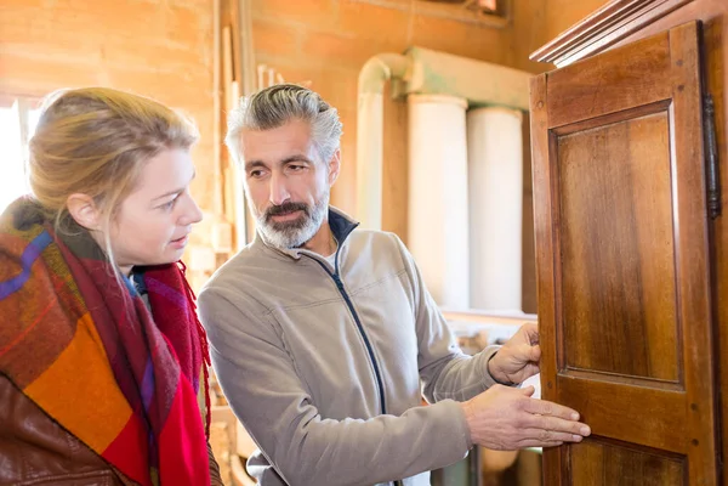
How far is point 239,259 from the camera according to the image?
4.92ft

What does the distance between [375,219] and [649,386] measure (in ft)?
6.17

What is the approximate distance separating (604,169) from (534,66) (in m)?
2.34

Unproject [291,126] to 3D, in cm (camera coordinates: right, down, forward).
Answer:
(-16, -26, 149)

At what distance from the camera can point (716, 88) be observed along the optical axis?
1.00 m

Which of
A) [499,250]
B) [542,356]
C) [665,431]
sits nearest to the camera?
[665,431]

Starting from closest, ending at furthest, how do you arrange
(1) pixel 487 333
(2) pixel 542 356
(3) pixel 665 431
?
(3) pixel 665 431 → (2) pixel 542 356 → (1) pixel 487 333

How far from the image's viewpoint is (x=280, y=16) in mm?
3025

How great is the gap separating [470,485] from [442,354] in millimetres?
933

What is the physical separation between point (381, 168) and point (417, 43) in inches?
29.3

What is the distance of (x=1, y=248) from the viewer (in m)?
1.03

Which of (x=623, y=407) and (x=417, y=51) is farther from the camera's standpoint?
(x=417, y=51)

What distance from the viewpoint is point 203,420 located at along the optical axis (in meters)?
1.30

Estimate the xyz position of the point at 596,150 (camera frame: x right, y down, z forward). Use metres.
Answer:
(0.41, -0.16, 1.18)

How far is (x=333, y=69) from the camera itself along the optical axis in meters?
3.12

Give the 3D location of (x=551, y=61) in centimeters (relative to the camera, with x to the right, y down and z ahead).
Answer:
(38, -37, 136)

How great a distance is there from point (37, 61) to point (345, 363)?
1.99m

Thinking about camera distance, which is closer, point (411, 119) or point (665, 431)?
point (665, 431)

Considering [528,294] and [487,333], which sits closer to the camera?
[487,333]

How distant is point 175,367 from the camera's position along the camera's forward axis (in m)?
1.12

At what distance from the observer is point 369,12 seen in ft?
10.5

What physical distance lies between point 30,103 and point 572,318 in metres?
2.30

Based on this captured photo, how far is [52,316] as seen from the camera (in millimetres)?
1017
